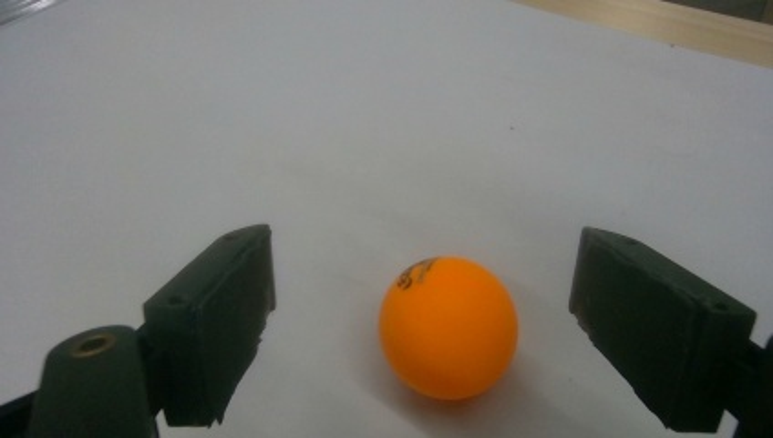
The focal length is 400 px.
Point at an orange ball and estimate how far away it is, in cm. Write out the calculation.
Pixel: (447, 325)
Opposite edges: (448, 256), (448, 400)
Size in the image = 400 - 256 = 144 px
Actual size: about 4.0 cm
Distance = focal length * actual size / size in the image = 400 * 4.0 / 144 = 11.1 cm
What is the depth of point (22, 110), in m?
0.225
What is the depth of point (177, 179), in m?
0.189
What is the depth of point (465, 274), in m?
0.111
